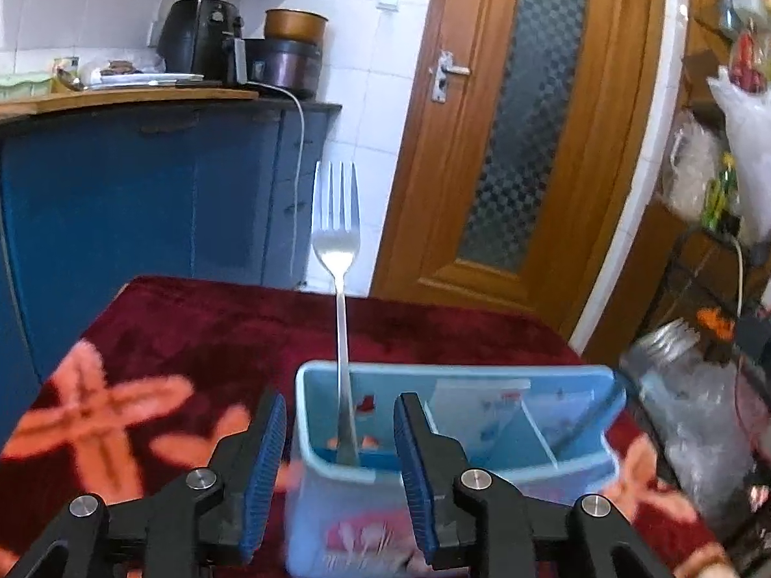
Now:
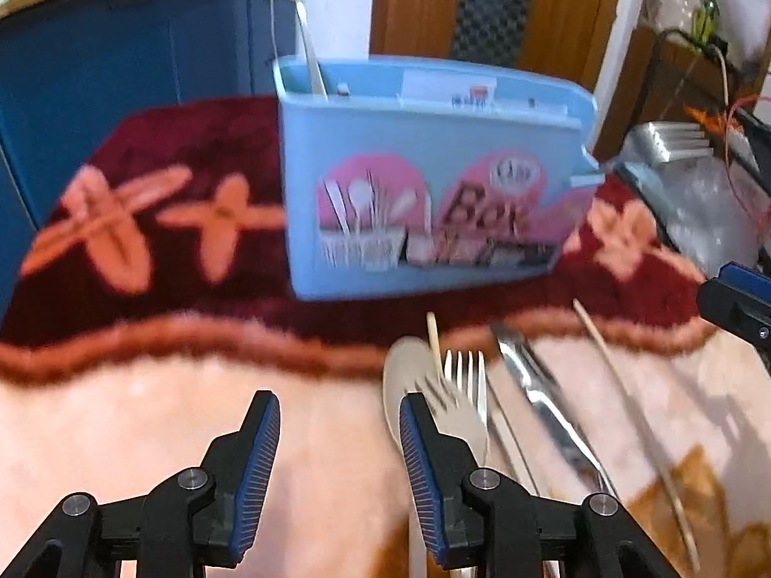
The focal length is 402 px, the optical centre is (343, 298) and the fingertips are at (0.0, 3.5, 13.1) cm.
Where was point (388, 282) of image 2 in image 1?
out of view
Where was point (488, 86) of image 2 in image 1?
[521, 389]
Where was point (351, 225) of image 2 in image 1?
[358, 552]
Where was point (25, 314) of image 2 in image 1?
[5, 506]
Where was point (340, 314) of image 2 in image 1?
out of view
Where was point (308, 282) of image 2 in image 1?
[304, 569]
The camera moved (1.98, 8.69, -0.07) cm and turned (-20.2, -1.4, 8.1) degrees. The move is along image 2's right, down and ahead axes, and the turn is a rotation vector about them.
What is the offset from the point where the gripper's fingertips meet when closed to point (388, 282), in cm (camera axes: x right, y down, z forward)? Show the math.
Match in image 1: out of view, so can't triangulate
Depth by eye ≈ 22.4 cm
Right of the camera = (x − centre x) × depth / focal length = (388 − 343) × 22.4 / 402 = 2.5 cm
Down from the camera = (y − centre y) × depth / focal length = (282 − 298) × 22.4 / 402 = -0.9 cm
Offset = (right, down, depth) − fingertips = (2.5, -0.9, 22.4) − (0.0, 3.5, 13.1) = (2.5, -4.4, 9.3) cm
If I closed now, would that point be between the fingertips? no
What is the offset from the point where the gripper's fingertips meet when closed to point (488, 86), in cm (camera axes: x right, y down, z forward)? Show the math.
Match in image 1: (521, 389)
Lens distortion: too large to triangulate
Depth by eye ≈ 19.8 cm
Right of the camera ≈ 8.4 cm
Down from the camera ≈ -12.3 cm
Offset = (right, down, depth) − fingertips = (8.4, -12.3, 19.8) − (0.0, 3.5, 13.1) = (8.4, -15.8, 6.7) cm
If I closed now, would that point be between the fingertips? no
